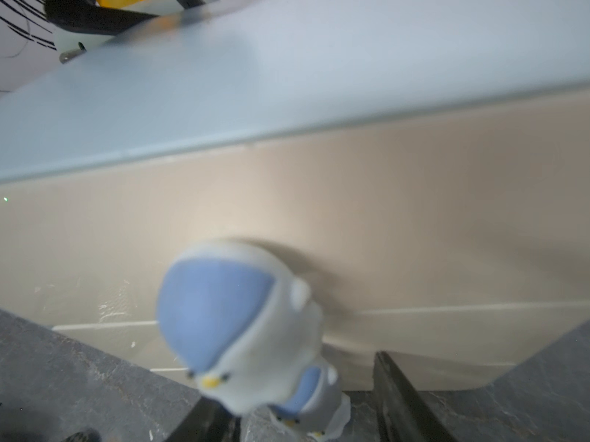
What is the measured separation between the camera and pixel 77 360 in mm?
211

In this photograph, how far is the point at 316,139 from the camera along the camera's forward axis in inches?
1.30

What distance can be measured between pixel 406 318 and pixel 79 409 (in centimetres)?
23.8

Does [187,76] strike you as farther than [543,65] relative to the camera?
Yes

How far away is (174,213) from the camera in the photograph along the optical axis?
45 millimetres

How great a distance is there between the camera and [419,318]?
0.067 metres

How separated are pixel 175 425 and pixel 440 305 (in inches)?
7.19

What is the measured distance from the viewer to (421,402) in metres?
0.067

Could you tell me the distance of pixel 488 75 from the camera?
0.029 meters

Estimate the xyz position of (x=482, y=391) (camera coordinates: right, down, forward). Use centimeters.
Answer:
(10.6, 9.0, 13.3)

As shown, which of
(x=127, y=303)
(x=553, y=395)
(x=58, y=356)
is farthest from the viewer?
(x=58, y=356)

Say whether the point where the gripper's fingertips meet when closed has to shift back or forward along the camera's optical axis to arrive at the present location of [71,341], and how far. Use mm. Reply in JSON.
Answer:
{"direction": "forward", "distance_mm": 129}

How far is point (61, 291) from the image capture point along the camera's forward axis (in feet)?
0.223

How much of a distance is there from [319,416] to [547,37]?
102 mm

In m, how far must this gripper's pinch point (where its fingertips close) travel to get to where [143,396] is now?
0.154

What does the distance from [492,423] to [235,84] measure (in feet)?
0.613

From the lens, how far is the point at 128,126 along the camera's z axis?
45mm

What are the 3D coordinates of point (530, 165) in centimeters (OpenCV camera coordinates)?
(3.2, -0.7, 3.2)

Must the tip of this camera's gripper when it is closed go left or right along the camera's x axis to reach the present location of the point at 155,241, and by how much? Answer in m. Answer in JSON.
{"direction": "left", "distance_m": 0.034}

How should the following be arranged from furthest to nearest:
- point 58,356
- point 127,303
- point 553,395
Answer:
point 58,356 → point 553,395 → point 127,303

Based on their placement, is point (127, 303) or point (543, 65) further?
point (127, 303)

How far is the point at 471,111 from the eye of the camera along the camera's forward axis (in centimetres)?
2.9

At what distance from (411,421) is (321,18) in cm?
9.9

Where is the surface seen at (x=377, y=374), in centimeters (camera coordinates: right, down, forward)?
(3.1, 5.2, 8.9)

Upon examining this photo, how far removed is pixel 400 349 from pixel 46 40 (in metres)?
0.700

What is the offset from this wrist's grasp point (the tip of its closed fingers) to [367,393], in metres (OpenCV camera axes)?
(0.037, 0.046, 0.050)

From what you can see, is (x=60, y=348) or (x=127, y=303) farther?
(x=60, y=348)
